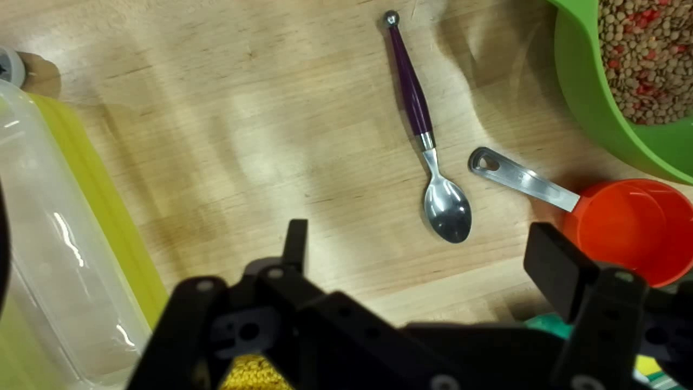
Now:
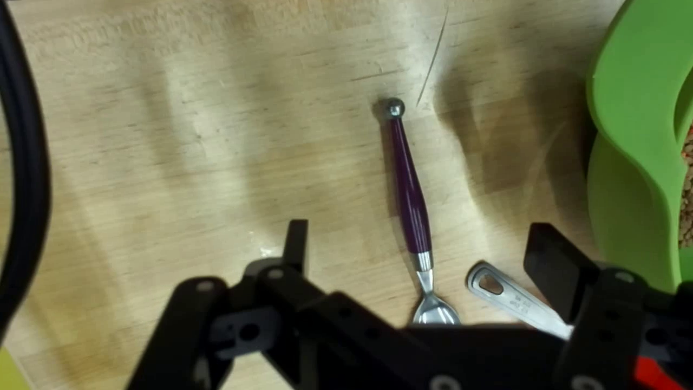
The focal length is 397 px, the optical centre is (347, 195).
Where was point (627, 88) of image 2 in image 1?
out of view
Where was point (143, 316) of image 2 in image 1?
[217, 194]
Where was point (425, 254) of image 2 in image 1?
[426, 134]
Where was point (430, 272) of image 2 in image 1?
[434, 151]
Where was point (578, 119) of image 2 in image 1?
[551, 19]
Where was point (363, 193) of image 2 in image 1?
[374, 91]
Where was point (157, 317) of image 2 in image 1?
[226, 196]
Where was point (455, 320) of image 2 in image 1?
[459, 195]
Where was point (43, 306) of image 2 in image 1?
[150, 187]
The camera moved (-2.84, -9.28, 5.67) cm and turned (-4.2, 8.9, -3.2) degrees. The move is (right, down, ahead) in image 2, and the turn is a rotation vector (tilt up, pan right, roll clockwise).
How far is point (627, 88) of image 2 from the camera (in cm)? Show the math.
In image 1: out of view, so can't triangulate
Depth by eye ≈ 14.4 cm
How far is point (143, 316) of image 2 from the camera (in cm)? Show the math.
In image 1: (217, 194)
Lens distortion: small
Without the rotation = (217, 194) rotated by (4.2, -8.9, 3.2) degrees = (145, 154)
Parallax in y = 154 − 316 = -162 px
Pixels from centre = 154 − 195 = -41 px
Depth = (focal length × move down − pixels from centre × move ahead) / parallax = (397 × (-9.28) − (-41) × 5.67) / (-162) = (-3684.16 − (-232.47)) / (-162) = -3451.69 / (-162) = 21.3 cm
